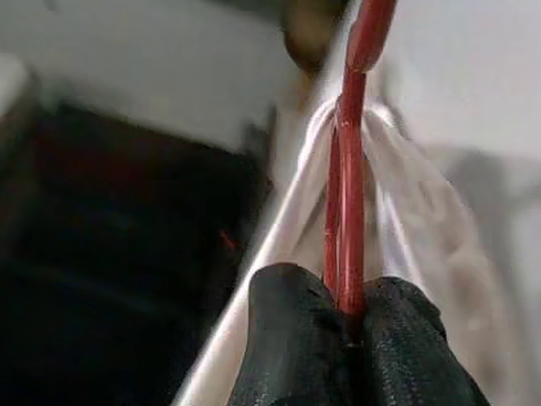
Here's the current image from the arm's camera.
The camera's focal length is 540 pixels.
1. Measure the surface at [535, 208] to the surface at [294, 290], straight line. Spell it out.
fourteen centimetres
2. How far back from the lens is the surface at [376, 390]? Spell it out.
seven centimetres
3. Any idea how far the surface at [392, 281] is from the surface at [376, 390]? Spell it out.
three centimetres
4. Quick one: depth of the surface at [294, 290]? Spell it out.
eight centimetres
5. What's the distance from my viewpoint to the surface at [535, 208]? Spell it out.
nineteen centimetres
6. Judging from the image, how far is the surface at [536, 308] from the surface at [460, 169]? Spell it out.
ten centimetres
7. Which one is closer to the lens, the surface at [460, 169] or the surface at [536, 308], in this image?
the surface at [536, 308]
